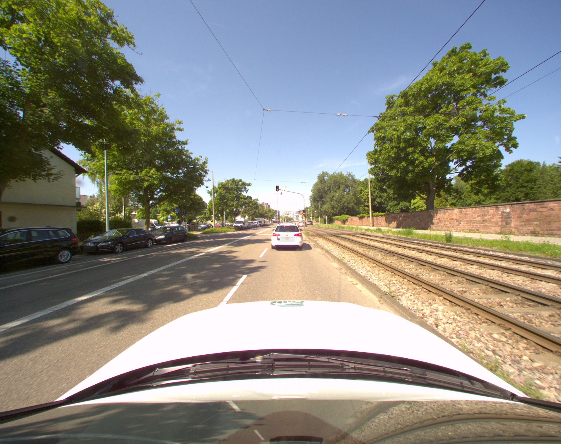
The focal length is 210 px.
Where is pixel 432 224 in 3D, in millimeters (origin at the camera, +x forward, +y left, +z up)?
(21051, -14849, -326)

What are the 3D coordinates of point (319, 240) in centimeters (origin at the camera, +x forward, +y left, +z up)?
(1613, -267, -148)

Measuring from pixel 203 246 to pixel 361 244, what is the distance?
33.2 ft

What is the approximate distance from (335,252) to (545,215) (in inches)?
489

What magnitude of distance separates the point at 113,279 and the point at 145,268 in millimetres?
1315

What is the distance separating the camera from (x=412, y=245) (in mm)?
12294

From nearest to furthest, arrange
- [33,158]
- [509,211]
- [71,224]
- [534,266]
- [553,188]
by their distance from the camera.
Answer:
[534,266] → [33,158] → [509,211] → [71,224] → [553,188]

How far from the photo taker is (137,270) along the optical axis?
683 cm

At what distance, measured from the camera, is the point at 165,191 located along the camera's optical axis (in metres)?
19.5

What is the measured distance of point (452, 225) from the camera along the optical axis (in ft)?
60.6

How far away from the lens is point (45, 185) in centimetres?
1701

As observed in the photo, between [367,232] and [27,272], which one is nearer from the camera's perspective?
[27,272]

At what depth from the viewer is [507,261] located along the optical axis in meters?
7.23

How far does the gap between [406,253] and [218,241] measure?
44.4 ft

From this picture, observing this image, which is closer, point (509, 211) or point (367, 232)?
point (509, 211)

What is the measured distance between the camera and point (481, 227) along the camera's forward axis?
15684 millimetres

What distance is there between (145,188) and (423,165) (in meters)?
25.1

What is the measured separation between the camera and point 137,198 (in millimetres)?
24311

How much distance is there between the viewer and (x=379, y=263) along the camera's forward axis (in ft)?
23.7

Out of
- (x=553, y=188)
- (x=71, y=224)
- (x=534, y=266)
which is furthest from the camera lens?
(x=553, y=188)

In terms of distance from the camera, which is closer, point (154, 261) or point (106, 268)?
point (106, 268)

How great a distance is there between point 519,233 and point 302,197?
20.8 metres

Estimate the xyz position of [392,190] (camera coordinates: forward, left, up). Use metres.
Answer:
(24.02, -12.42, 3.40)
